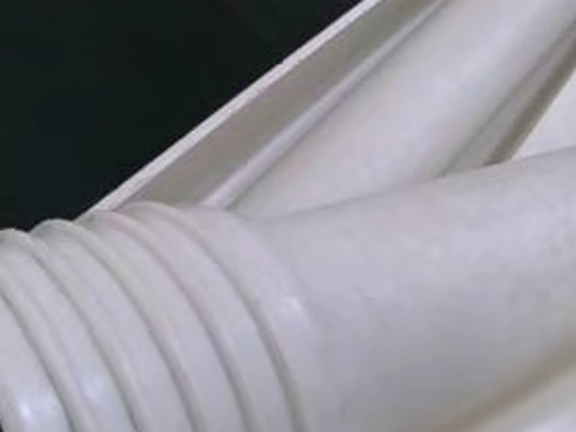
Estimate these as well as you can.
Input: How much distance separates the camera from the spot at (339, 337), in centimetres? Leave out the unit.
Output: 9.0
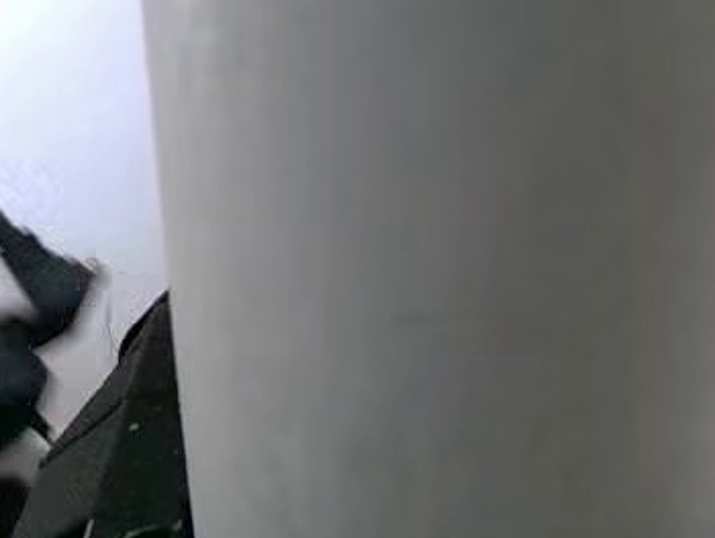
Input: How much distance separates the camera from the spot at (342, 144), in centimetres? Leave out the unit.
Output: 5.0
